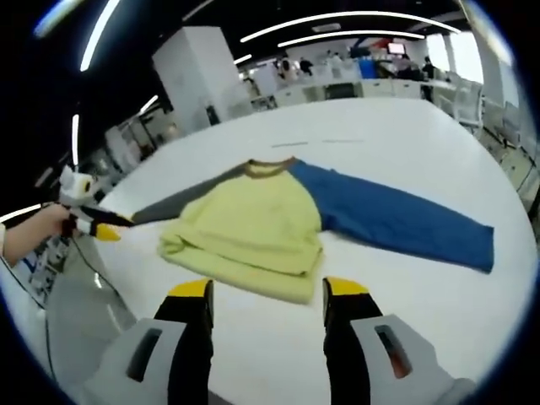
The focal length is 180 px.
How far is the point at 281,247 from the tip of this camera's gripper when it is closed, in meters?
0.111

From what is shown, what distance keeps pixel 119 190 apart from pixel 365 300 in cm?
156.2

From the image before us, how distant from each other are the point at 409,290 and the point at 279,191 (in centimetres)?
27.5

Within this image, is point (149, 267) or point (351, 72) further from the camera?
point (351, 72)

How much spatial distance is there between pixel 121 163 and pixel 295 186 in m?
6.014

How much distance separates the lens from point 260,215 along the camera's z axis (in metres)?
0.306

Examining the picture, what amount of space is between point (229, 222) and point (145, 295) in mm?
220

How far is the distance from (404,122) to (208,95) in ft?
9.301

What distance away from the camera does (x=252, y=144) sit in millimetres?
617

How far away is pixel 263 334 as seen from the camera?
15.7 centimetres

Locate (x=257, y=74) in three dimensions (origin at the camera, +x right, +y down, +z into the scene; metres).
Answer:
(-0.135, -1.793, 2.051)

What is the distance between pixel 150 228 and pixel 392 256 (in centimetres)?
52.8

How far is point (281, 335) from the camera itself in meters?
0.151

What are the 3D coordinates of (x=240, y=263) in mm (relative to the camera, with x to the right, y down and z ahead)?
(-39, 87, 242)

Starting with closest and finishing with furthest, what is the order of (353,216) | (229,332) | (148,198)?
1. (229,332)
2. (353,216)
3. (148,198)

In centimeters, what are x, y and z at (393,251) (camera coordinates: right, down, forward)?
(15.8, 6.1, 17.8)

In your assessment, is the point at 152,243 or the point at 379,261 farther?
the point at 152,243

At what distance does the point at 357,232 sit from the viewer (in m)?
0.213

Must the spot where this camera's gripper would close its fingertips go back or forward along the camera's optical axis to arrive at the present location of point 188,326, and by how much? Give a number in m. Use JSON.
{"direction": "back", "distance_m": 0.070}

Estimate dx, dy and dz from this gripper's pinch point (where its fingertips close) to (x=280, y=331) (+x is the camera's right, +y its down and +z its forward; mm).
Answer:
(3, 82, 27)

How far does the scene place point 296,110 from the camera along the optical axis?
84.9cm

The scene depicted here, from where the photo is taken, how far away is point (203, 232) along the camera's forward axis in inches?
12.24

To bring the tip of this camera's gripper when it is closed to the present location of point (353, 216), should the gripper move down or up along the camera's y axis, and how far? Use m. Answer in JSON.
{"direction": "up", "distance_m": 0.035}

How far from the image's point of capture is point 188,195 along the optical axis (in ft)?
1.544

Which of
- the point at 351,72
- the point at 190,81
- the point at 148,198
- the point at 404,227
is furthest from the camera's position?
the point at 190,81

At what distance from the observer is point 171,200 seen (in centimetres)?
48.7
